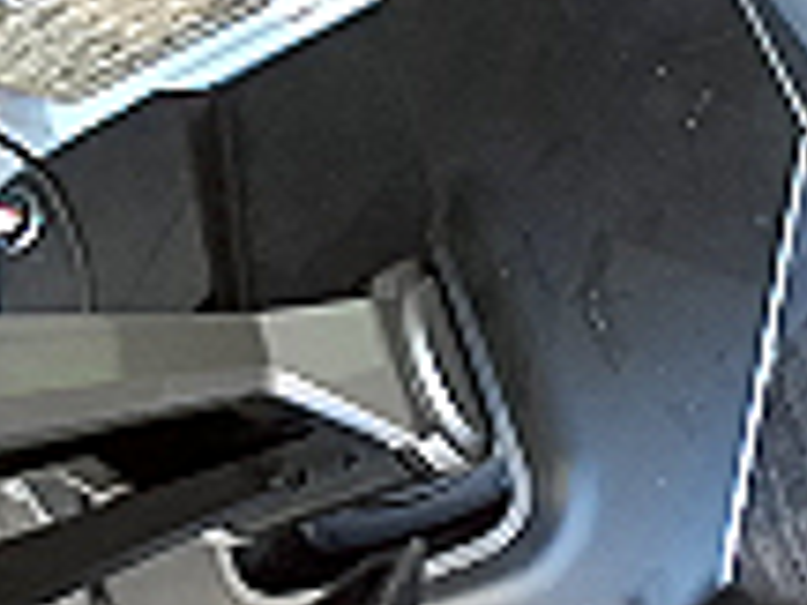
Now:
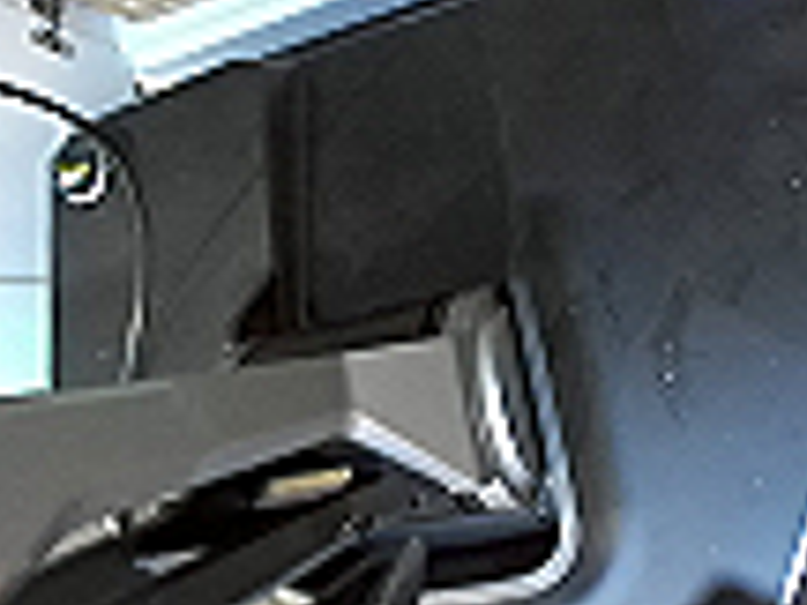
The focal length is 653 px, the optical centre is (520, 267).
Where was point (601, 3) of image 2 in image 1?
out of view
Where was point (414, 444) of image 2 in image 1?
[344, 399]
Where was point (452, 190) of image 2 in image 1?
[377, 185]
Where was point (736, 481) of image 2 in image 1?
[672, 412]
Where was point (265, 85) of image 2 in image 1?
[189, 113]
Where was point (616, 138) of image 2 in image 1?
[520, 108]
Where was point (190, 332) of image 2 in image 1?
hidden
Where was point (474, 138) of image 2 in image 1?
[393, 133]
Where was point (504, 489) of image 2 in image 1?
[446, 444]
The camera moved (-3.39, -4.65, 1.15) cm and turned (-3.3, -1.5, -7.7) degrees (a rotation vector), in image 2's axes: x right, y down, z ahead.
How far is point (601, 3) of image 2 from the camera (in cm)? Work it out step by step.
In image 1: out of view, so can't triangulate
Estimated depth ≈ 43.5 cm
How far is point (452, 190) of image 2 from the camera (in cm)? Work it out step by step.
In image 1: (377, 185)
Lens distortion: small
With the camera's turn undone = (377, 185) rotated by (3.3, 1.5, 7.7) degrees = (408, 130)
Shift in y = 130 - 190 = -60 px
Pixels from centre = 130 - 267 = -137 px
Depth = (focal length · move down - pixels from centre · move ahead) / shift = (653 · (-4.65) - (-137) · 1.15) / (-60) = (-3036.45 - (-157.55)) / (-60) = -2878.9 / (-60) = 48.0 cm
